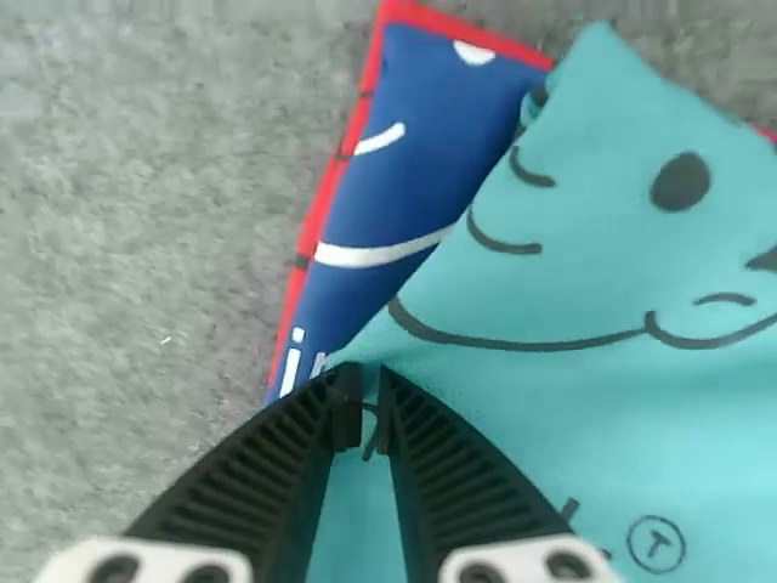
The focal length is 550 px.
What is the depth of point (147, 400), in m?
0.161
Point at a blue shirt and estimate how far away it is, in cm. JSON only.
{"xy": [414, 182], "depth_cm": 11.7}
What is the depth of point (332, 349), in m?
0.130
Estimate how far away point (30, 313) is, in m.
0.151
